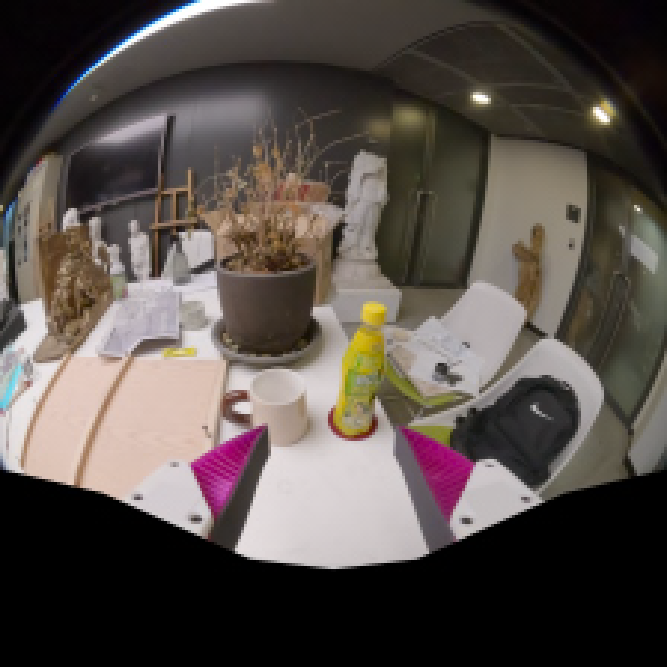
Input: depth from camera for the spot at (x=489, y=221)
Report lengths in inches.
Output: 121.1 inches.
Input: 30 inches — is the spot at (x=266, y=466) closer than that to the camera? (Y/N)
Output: Y.
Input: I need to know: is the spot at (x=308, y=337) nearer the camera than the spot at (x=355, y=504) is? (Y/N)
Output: N.
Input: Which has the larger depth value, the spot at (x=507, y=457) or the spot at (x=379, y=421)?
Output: The spot at (x=507, y=457).
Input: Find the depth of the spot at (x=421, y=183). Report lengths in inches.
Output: 106.9 inches.
